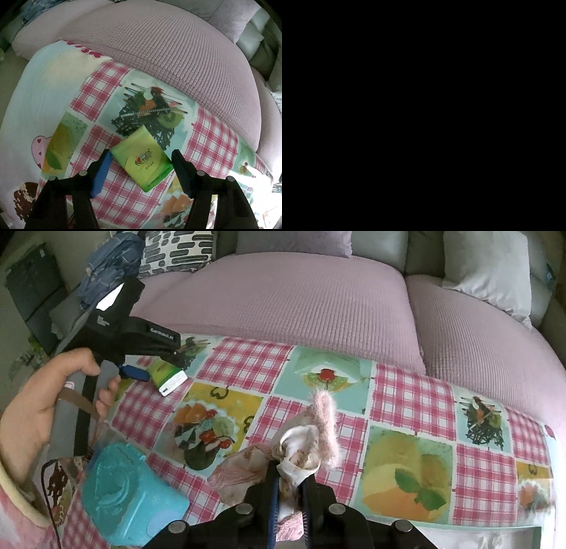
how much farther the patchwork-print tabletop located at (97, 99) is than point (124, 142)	3 centimetres.
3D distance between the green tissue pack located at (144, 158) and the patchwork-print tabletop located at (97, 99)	10 centimetres.
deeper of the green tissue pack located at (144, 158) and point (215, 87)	Point (215, 87).
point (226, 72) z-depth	21 centimetres.
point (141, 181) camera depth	10 centimetres.
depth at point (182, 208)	12 centimetres.
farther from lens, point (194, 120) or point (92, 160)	Point (194, 120).
